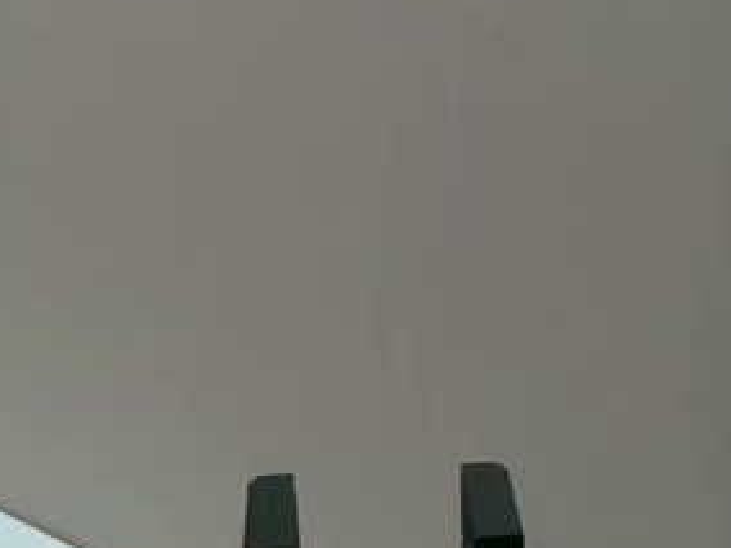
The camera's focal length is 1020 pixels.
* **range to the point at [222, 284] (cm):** 45.7
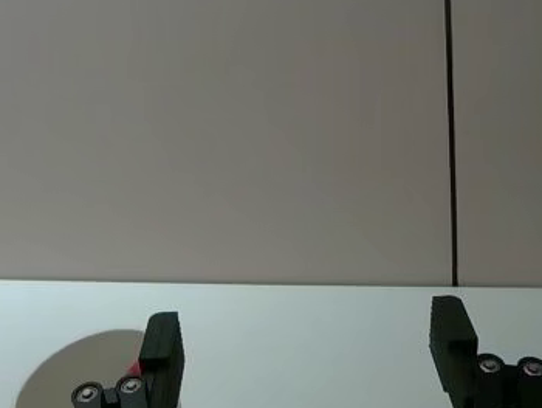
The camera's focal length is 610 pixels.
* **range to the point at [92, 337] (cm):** 37.2
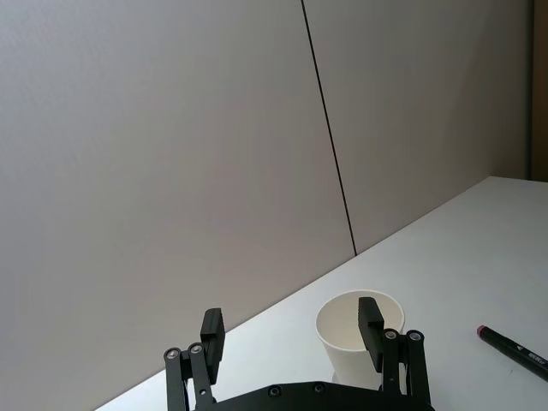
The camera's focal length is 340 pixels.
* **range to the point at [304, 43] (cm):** 51.8
